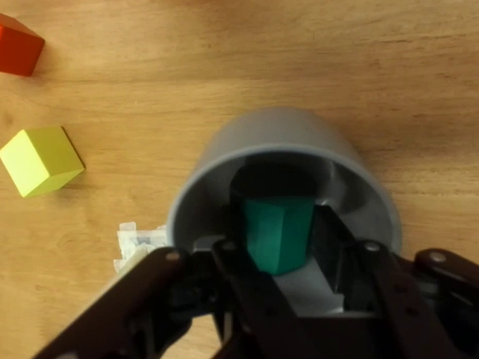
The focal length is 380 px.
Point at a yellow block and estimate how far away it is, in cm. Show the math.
Location: (41, 162)
Endpoints: (24, 129), (57, 189)
Size in the image = sqrt((57 - 24)^2 + (189 - 129)^2) = 68 px
Physical size: about 4.3 cm
Depth = focal length * physical size / size in the image = 380 * 4.3 / 68 = 24.0 cm
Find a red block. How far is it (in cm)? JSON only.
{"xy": [0, 44], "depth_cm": 22.5}
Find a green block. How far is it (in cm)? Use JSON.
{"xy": [278, 237], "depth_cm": 15.5}
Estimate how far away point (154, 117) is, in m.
0.23
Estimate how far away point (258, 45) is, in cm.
20.1
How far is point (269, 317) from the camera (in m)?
0.09
